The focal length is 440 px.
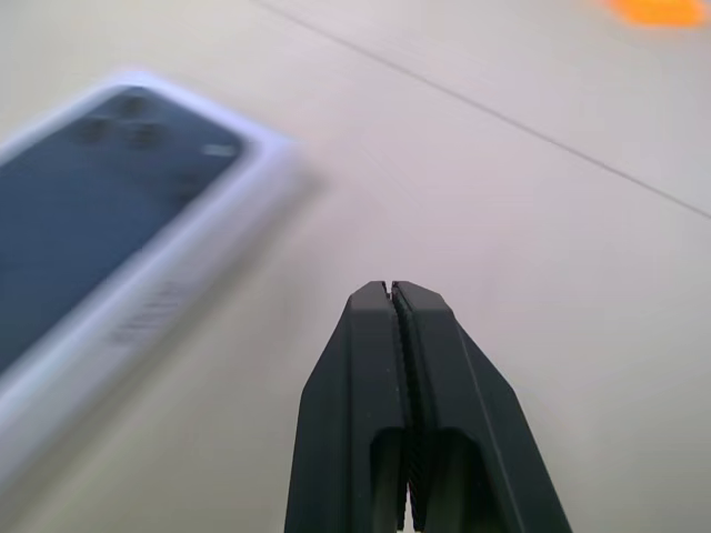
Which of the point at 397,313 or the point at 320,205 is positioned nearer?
the point at 397,313

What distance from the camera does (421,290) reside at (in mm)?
88

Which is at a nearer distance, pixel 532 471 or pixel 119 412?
pixel 532 471

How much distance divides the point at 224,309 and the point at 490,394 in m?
0.107

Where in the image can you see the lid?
(123,222)

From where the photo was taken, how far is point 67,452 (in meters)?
0.128

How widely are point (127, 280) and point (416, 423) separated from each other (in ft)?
0.399

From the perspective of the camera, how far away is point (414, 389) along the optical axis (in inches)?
2.55

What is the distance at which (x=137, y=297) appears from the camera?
0.146 meters

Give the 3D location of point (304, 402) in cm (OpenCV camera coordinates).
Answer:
(-0.7, 2.0, 6.5)

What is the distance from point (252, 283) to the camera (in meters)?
0.157

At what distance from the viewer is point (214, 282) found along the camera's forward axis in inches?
6.10

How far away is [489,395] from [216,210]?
0.423 ft

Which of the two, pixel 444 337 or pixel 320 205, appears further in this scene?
pixel 320 205

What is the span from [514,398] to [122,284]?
0.130m

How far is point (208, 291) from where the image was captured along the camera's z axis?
0.153 m

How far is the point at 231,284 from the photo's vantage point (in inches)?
6.12

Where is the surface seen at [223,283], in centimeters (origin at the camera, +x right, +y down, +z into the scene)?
(-4.4, 0.6, 15.5)
